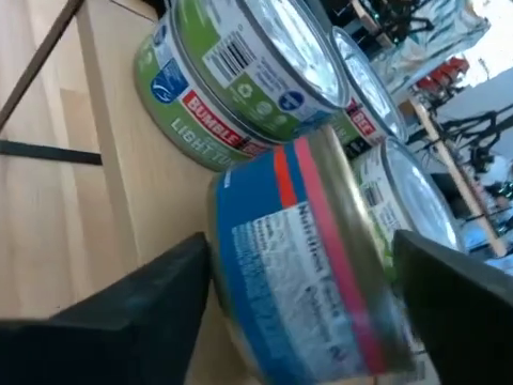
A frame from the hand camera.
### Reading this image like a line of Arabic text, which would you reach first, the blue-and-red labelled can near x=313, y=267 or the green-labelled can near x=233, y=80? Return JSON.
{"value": "the blue-and-red labelled can"}

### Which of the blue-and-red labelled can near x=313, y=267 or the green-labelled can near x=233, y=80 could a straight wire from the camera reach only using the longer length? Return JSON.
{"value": "the green-labelled can"}

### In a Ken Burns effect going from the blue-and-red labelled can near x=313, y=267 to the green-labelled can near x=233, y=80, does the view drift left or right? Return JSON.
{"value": "left"}

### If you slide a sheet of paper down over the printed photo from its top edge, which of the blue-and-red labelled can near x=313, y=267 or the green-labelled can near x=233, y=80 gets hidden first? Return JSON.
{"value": "the green-labelled can"}

